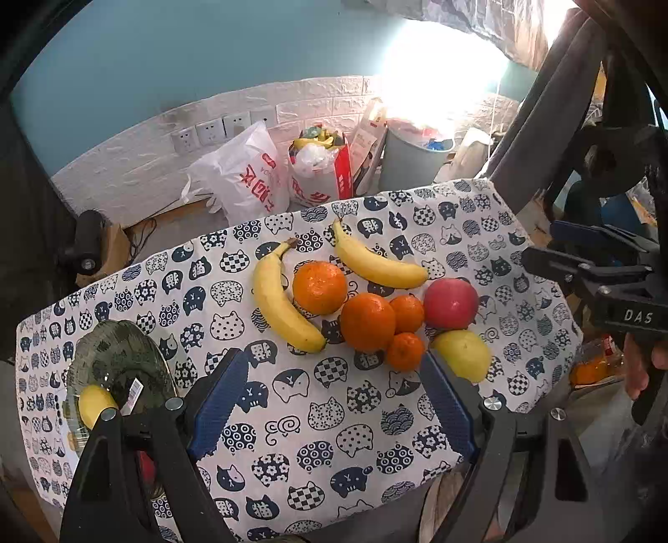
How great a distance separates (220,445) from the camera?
0.733 feet

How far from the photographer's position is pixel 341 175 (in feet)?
2.309

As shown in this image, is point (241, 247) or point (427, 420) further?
point (241, 247)

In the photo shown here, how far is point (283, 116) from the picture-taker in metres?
0.678

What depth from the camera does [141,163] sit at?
59.1cm

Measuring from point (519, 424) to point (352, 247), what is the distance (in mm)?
298

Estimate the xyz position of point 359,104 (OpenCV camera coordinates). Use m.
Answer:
(0.092, -0.604, 0.717)

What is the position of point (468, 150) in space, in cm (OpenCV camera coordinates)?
(56.1, -54.2, 84.3)

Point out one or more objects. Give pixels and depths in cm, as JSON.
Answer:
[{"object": "table", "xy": [301, 422], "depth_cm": 25.2}]

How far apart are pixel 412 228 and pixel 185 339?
0.369 m

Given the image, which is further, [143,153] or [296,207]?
[296,207]

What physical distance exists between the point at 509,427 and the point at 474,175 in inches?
46.48

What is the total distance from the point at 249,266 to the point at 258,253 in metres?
0.022

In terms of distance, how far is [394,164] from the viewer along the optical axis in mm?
785

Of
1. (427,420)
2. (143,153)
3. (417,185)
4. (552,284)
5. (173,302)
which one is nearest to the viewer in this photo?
(427,420)

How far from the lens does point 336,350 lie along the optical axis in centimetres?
30.1

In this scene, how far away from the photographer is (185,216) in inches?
32.77

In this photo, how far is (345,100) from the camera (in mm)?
690
